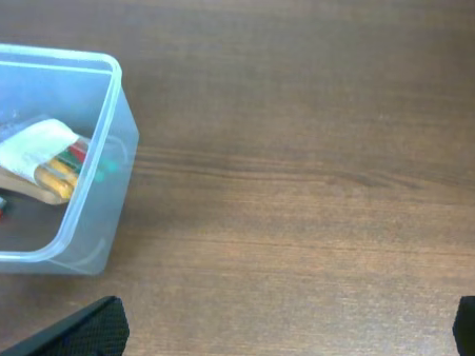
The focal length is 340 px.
the container at (x=17, y=82) range from camera - 12.7 inches
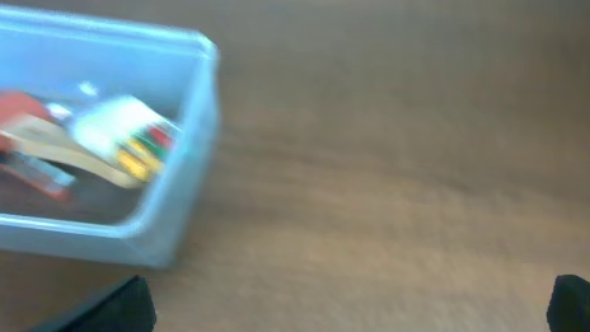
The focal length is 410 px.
the container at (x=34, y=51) range from camera - 15.0 inches
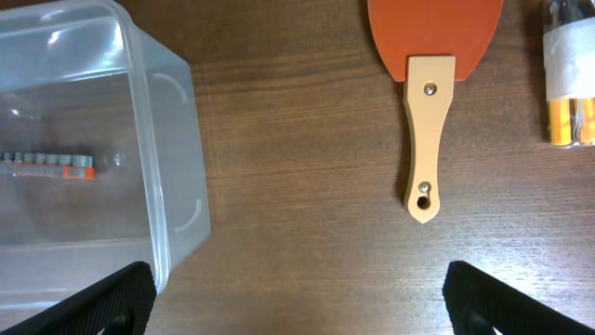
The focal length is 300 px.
the container at (x=98, y=102) range from camera - 11.4 inches
